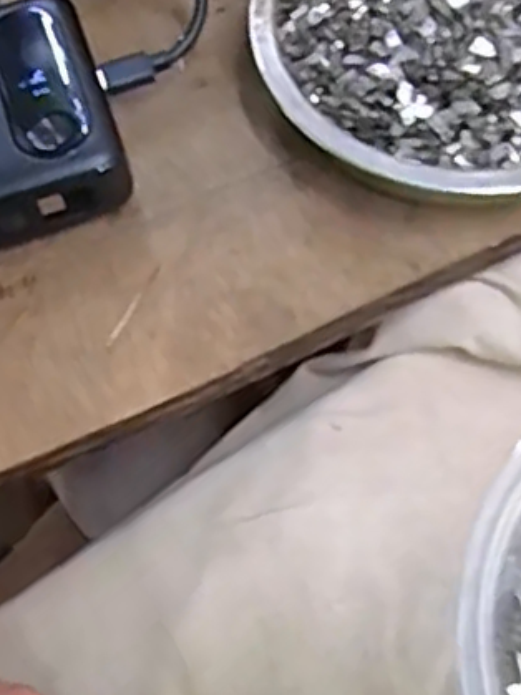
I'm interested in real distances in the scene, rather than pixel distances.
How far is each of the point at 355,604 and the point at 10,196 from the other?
143mm

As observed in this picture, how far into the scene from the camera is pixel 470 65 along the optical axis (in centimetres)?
26.4

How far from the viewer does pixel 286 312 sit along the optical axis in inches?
10.73

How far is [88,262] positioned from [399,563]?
0.394 ft

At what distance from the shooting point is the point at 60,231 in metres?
0.281

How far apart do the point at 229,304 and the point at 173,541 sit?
0.067 metres

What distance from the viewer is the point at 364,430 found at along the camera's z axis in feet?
0.956

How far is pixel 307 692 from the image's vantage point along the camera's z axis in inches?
10.01

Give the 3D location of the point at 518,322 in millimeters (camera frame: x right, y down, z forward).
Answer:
(77, -8, 290)

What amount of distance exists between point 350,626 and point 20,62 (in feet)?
0.594

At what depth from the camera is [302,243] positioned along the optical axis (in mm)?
282

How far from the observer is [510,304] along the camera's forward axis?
293 mm

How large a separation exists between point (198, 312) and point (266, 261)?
0.026m

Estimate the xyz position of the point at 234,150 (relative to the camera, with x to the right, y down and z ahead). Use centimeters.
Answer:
(-0.8, -6.0, 29.4)

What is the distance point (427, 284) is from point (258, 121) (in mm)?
72

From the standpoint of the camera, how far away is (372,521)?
0.905 feet

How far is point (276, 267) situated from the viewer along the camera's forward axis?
0.280 metres

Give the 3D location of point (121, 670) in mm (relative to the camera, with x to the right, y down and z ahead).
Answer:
(-36, 84, 263)

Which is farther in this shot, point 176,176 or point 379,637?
point 176,176

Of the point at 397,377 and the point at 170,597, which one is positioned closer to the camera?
the point at 170,597
